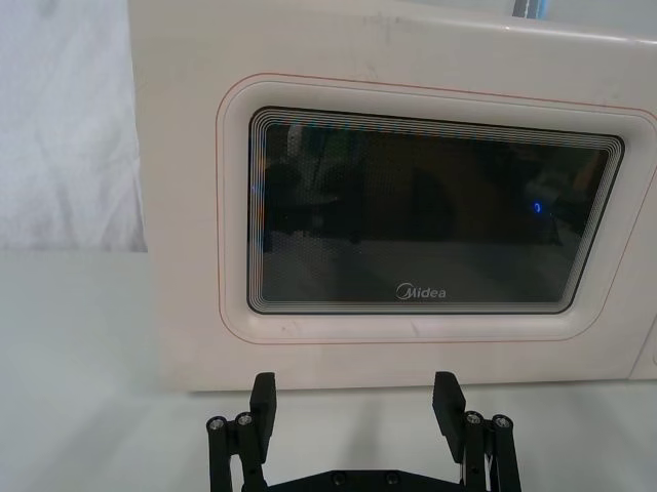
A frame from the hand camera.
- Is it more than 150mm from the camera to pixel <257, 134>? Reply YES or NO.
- YES.
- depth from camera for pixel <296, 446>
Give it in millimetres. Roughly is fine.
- 255mm.
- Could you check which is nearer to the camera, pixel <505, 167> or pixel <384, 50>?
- Pixel <384, 50>.
